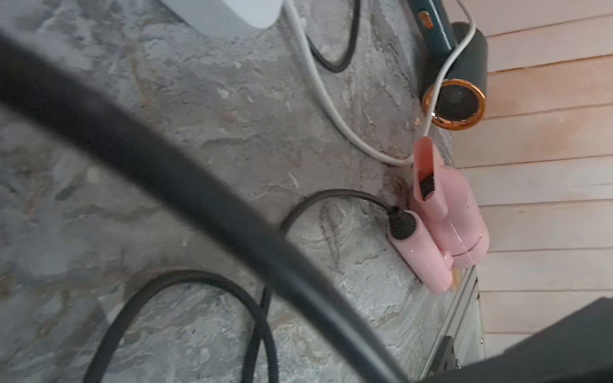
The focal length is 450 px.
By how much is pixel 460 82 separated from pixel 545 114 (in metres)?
0.244

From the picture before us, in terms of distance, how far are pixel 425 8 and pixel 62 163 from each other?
37.0cm

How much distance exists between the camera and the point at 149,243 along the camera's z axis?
0.649 ft

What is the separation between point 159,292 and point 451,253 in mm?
341

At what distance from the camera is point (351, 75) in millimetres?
355

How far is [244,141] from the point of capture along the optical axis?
0.246 meters

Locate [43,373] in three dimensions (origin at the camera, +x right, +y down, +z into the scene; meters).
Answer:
(-0.077, 0.052, 0.164)

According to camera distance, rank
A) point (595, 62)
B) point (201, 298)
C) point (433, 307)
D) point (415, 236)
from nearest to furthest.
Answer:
1. point (201, 298)
2. point (415, 236)
3. point (433, 307)
4. point (595, 62)

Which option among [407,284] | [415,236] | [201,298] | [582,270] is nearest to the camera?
[201,298]

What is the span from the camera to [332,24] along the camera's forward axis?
33.1cm

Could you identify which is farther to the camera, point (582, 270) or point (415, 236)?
point (582, 270)

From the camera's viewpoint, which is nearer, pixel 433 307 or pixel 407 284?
pixel 407 284

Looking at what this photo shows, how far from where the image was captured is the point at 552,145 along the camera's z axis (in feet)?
2.025

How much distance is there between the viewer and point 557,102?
59.9 centimetres

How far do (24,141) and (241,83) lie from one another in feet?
0.343

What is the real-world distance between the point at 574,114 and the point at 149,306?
0.619m

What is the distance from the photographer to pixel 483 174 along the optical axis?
2.244 feet

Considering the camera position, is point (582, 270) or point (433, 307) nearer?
point (433, 307)

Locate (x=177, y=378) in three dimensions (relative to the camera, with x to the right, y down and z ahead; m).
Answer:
(-0.049, 0.072, 0.204)

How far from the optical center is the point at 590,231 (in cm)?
61.6

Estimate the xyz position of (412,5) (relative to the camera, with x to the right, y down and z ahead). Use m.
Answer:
(0.108, -0.177, 0.444)

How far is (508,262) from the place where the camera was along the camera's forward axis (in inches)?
27.45

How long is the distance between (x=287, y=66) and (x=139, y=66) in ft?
0.334
